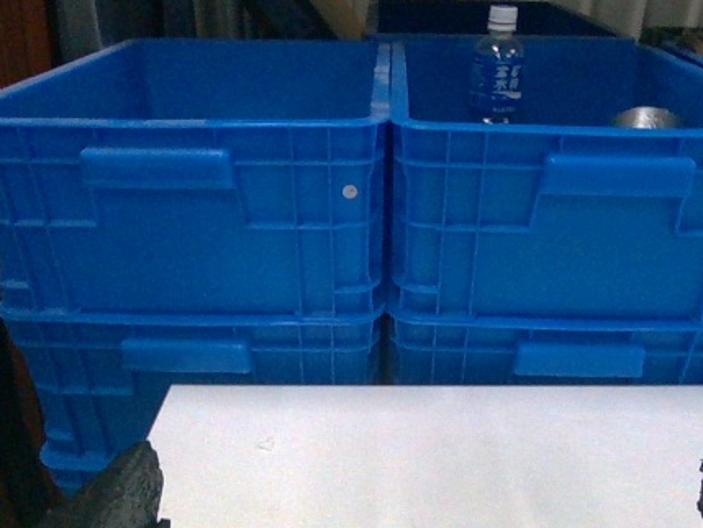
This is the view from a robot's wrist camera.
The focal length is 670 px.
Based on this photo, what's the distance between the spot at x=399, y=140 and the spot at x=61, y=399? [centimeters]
My estimate is 36.2 centimeters.

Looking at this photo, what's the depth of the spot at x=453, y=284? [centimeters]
Approximately 51.5 centimeters.

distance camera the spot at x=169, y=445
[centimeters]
It's about 47.6 centimeters away.

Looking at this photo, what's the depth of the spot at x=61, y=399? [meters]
0.573 meters.

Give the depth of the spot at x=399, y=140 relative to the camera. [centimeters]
47.1 centimeters, roughly.

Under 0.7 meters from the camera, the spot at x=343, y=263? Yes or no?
yes

